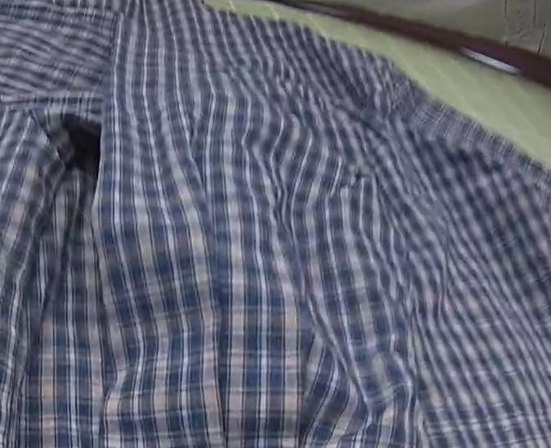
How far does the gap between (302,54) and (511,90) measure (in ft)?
0.876

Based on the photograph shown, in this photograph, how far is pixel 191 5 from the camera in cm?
41.2

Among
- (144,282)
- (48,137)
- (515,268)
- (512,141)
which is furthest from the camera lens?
(512,141)

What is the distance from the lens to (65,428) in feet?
0.561

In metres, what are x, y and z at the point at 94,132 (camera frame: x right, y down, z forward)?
(-0.078, -0.043, 0.261)

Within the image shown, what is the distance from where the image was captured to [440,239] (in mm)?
295

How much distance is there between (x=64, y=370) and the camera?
0.608 feet

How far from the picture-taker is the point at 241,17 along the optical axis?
0.450 meters

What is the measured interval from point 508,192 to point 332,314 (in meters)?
0.156

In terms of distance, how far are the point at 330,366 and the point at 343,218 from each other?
3.84 inches

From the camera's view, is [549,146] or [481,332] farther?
[549,146]

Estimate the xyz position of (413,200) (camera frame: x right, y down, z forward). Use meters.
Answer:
(0.071, -0.015, 0.312)

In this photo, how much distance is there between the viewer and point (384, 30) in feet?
1.879

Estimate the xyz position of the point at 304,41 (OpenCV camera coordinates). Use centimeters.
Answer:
(2.3, -13.4, 42.9)

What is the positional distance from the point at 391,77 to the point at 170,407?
303 millimetres

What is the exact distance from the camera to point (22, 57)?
1.068 feet

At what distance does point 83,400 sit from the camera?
0.180 m

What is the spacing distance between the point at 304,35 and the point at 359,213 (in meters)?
0.200

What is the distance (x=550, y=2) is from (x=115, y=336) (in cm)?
56.5

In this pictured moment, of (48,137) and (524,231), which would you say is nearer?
(48,137)

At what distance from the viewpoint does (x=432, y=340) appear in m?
0.254

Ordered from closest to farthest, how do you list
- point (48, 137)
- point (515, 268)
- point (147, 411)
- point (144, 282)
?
point (147, 411)
point (144, 282)
point (48, 137)
point (515, 268)
